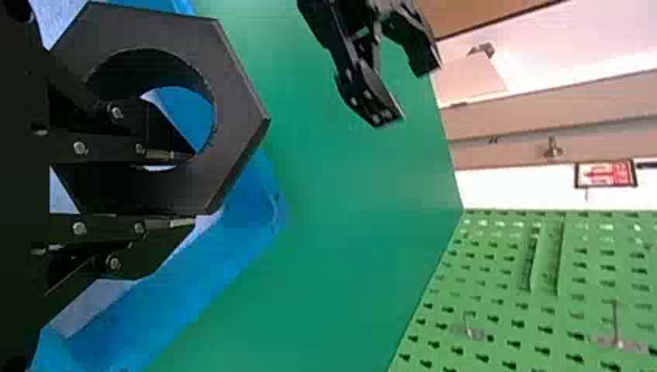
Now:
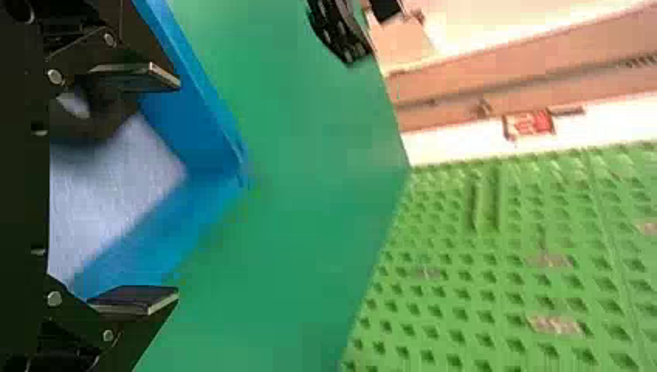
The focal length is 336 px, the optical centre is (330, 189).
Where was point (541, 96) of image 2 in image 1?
[623, 144]
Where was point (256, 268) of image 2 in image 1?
[285, 313]
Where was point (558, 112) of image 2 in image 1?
[644, 164]
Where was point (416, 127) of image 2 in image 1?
[472, 166]
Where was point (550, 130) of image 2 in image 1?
[632, 185]
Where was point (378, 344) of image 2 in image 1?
out of view
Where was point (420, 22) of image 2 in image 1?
[488, 56]
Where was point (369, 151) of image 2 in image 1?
[418, 192]
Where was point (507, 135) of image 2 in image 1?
[578, 186]
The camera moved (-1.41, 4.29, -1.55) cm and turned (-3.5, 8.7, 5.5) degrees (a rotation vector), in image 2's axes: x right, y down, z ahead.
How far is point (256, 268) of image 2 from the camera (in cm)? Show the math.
Same point in image 1: (285, 313)
Lens distortion: small
Corrected for the turn = (285, 313) rotated by (3.5, -8.7, -5.5) degrees = (245, 300)
Disparity in y = 300 − 268 = 32 px
Pixels from centre = 300 − 189 = 111 px
Depth = (focal length × move down − pixels from centre × move ahead) ÷ disparity = (336 × 4.29 − 111 × (-1.55)) ÷ 32 = (1441.44 − (-172.05)) ÷ 32 = 1613.49 ÷ 32 = 50.4 cm
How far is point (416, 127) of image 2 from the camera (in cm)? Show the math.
Same point in image 1: (472, 166)
Lens distortion: small
Corrected for the turn = (472, 166) rotated by (3.5, -8.7, -5.5) degrees = (412, 136)
Disparity in y = 136 − 127 = 9 px, too small to triangulate
Depth by eye ≈ 159.6 cm
